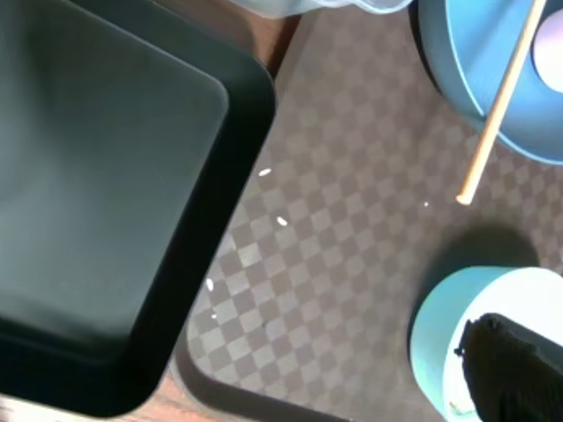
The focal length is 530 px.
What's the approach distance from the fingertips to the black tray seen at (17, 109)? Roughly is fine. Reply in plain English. Roughly 172mm ahead of the tips.
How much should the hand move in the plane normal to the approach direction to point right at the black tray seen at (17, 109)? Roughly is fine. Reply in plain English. It's 96mm to the left and 21mm down in the gripper's frame.
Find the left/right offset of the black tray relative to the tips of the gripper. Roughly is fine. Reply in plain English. Probably 96mm to the left.
